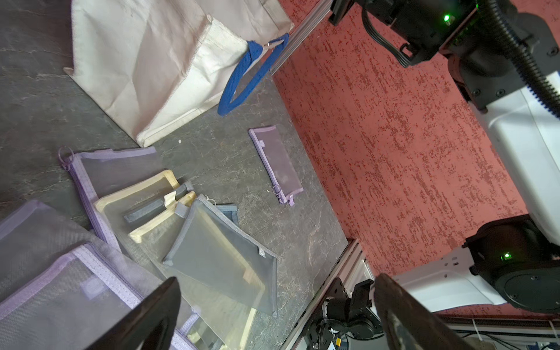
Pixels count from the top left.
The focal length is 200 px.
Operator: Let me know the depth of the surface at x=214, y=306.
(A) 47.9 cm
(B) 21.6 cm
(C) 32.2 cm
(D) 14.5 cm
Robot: (C)
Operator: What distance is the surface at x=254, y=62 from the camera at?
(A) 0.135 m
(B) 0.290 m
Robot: (B)
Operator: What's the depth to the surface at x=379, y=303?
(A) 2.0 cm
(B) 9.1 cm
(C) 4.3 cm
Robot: (B)
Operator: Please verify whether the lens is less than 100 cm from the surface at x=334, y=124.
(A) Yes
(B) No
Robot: (A)
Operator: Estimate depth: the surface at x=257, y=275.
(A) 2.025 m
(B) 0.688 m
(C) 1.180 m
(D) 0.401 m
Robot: (D)
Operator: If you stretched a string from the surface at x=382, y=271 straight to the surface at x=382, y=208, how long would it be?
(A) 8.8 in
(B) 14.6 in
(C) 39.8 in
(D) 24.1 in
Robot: (A)
